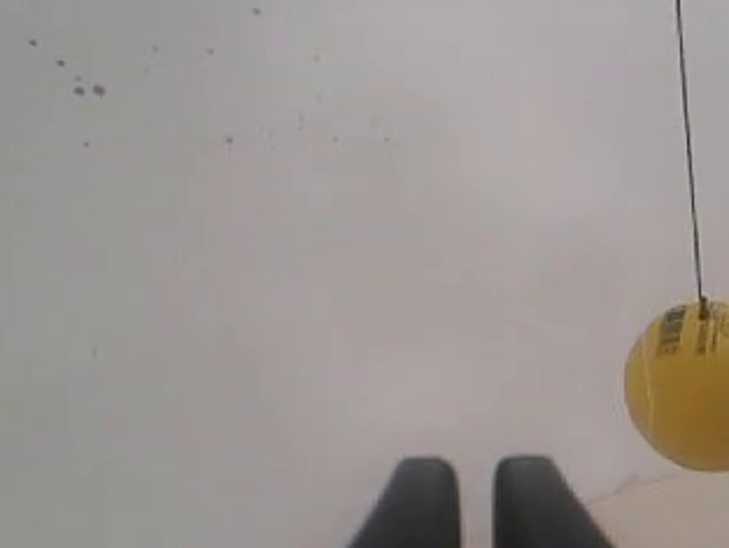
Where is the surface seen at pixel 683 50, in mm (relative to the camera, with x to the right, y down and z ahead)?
(196, -137, 689)

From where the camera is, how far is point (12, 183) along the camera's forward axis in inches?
24.22

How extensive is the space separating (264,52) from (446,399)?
0.239m

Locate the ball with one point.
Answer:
[713, 385]

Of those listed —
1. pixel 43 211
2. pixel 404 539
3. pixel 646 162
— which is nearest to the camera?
pixel 404 539

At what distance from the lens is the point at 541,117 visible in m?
0.680

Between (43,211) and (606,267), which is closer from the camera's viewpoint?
(43,211)

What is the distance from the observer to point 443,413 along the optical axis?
0.714 meters

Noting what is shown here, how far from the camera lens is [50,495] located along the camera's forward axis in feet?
2.150

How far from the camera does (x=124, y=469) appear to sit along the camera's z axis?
66.4 cm

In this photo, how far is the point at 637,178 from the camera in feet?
2.311

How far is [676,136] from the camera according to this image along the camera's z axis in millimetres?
703

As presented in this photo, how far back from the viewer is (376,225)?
2.208ft

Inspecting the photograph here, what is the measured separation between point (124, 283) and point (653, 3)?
0.348m

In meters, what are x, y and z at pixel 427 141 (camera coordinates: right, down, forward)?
(0.037, -0.078, 0.667)

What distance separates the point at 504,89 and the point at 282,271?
0.549ft

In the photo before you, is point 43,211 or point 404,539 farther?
point 43,211

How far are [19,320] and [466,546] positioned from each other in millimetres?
557
